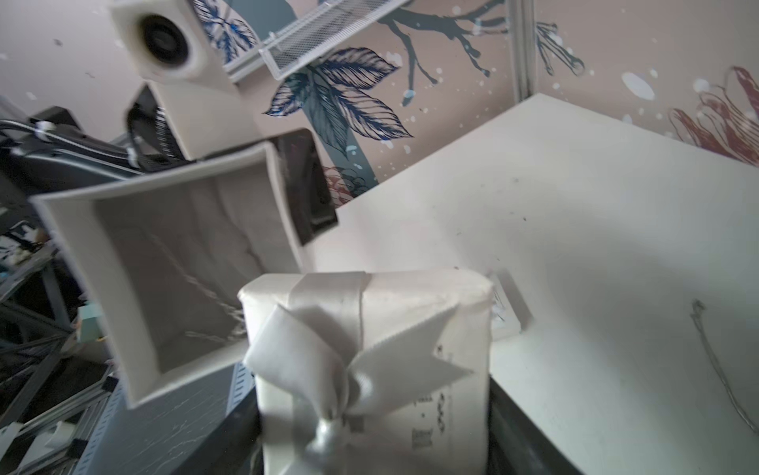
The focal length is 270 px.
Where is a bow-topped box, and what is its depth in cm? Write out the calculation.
Position in the image: (370, 348)
Opposite edges: (253, 372), (488, 372)
Size in the image = 488 - 253 = 235 px
Actual size ≈ 6.8 cm
Depth = focal length * actual size / size in the image = 270 * 6.8 / 235 = 7.8 cm
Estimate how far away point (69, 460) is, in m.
0.54
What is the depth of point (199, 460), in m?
0.06
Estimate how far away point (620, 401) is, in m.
0.27
